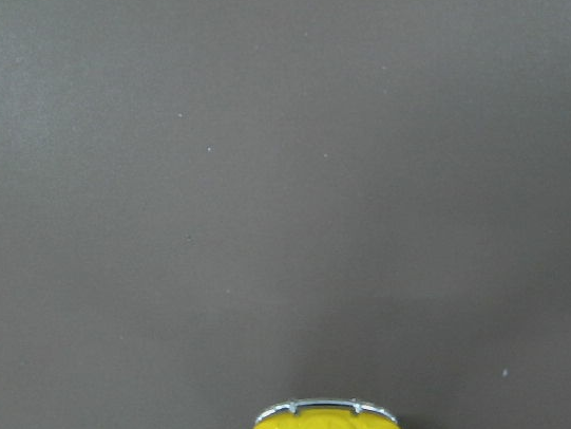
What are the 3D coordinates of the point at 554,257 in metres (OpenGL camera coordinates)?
(0.099, -0.016, -0.179)

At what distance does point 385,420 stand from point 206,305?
0.255 feet

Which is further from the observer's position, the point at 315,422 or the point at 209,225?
the point at 209,225

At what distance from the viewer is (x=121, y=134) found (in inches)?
7.56

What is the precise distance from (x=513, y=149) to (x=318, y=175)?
0.074m

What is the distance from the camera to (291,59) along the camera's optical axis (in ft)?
0.626

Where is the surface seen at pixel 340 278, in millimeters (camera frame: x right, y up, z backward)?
(21, -24, -183)

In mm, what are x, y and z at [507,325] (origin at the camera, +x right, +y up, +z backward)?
(81, -41, -178)

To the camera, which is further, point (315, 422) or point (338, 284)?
point (338, 284)

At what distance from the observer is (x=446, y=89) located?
0.612 ft

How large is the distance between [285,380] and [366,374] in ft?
0.098

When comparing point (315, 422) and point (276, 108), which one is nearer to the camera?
point (315, 422)

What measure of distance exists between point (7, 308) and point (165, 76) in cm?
10.8

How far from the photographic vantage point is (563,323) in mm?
177

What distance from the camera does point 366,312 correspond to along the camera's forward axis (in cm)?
18.1

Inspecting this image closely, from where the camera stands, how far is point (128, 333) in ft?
0.608

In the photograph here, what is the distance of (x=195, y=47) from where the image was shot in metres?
0.193

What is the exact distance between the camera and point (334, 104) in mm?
188

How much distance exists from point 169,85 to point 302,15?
59 mm

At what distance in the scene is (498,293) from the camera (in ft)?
0.588

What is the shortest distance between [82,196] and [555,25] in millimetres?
194
